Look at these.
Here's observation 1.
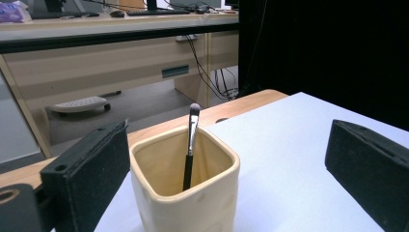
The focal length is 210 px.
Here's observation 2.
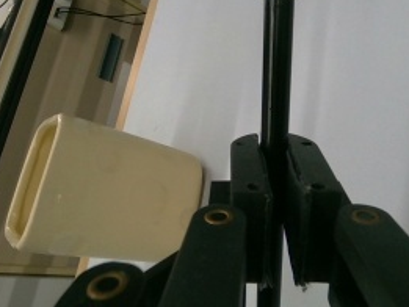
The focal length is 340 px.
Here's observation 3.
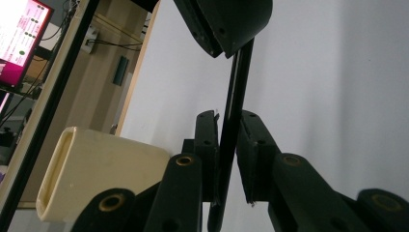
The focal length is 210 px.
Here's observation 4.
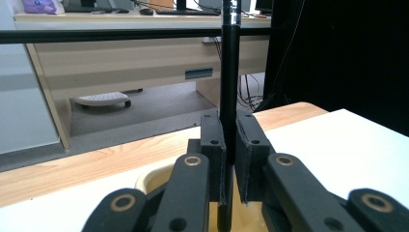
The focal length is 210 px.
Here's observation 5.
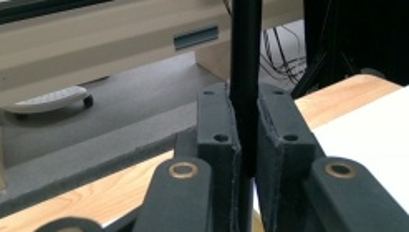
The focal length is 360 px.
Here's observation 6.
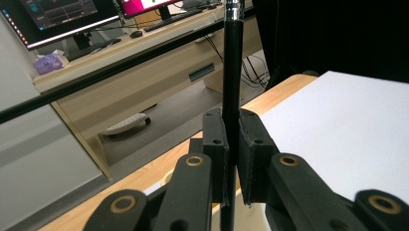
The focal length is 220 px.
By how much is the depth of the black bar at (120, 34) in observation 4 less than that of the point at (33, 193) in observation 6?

40.3 cm.

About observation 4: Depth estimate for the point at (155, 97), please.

199.3 cm.

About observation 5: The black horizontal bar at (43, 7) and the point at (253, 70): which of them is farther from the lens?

The black horizontal bar at (43, 7).

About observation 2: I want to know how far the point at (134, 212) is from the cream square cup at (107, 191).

2.2 cm.

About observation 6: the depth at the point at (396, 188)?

26.3 cm.

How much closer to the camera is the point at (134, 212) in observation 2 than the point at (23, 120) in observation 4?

87.6 cm.

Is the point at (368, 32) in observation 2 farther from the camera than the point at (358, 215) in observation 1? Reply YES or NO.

NO.

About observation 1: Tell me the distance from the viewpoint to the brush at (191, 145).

21.1 cm.

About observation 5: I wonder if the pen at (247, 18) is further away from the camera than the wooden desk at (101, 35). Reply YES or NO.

NO.

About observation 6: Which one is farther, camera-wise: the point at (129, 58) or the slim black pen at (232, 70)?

The point at (129, 58).

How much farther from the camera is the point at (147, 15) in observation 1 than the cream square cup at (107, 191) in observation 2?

117.0 cm.

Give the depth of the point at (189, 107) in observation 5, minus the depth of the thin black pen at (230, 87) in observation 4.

169.5 cm.

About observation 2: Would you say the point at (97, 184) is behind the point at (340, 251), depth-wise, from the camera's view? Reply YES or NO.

YES.

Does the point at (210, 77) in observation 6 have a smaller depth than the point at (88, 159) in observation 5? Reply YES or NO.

NO.

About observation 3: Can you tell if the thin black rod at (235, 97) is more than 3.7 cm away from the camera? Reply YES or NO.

YES.

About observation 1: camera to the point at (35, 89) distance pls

110.2 cm.

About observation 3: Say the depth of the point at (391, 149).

11.0 cm.

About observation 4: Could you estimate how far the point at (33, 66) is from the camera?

101.8 cm.

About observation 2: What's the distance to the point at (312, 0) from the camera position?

21.7 cm.

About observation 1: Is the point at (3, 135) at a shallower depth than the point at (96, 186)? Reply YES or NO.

NO.

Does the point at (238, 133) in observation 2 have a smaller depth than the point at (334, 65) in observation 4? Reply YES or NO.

YES.

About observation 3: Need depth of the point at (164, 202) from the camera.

5.0 cm.

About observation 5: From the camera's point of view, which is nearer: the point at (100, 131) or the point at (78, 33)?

The point at (78, 33).

